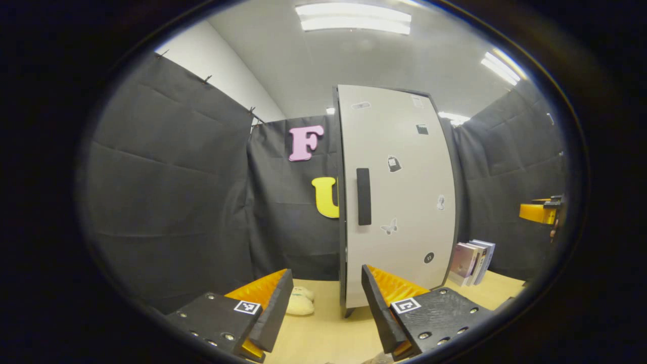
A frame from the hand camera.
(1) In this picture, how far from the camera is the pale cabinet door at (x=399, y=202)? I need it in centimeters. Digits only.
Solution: 41.8
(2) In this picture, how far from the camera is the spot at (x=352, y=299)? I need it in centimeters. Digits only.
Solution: 37.6
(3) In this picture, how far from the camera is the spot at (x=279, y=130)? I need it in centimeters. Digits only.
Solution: 133.0
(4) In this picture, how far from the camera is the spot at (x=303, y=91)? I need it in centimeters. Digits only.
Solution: 232.0
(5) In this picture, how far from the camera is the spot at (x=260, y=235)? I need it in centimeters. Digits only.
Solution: 103.0
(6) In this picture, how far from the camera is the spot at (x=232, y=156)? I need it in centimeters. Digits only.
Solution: 105.4
